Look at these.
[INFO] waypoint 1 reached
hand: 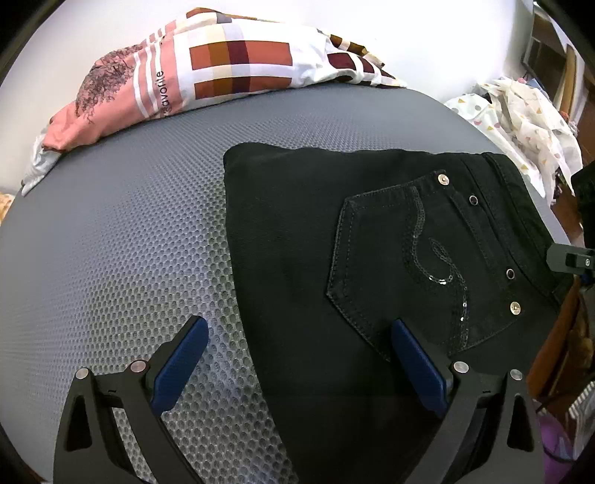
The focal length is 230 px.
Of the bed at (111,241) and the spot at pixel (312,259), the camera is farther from the bed at (111,241).
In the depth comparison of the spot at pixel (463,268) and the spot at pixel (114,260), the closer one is the spot at pixel (463,268).
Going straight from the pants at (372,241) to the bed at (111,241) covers 0.21 metres.
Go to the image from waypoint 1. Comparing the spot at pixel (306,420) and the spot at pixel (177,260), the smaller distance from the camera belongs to the spot at pixel (306,420).
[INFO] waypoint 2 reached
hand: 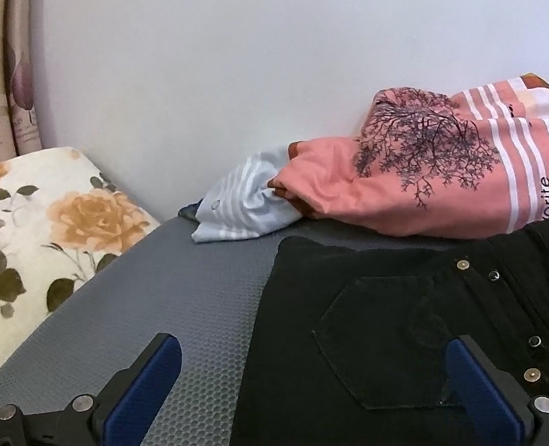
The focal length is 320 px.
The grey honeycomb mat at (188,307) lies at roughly 0.29 metres from the camera.
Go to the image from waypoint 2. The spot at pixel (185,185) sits 0.60 metres from the camera.
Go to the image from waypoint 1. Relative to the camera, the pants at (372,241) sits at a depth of 0.13 metres.
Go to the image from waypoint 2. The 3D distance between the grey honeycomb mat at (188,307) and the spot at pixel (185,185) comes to 0.36 metres.
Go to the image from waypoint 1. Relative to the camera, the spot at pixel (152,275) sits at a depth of 0.14 metres.
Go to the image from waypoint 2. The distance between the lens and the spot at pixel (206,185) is 0.58 metres.
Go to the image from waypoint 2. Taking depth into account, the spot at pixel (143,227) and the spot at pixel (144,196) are 0.15 metres apart.
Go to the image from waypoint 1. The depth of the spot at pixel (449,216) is 0.14 metres.
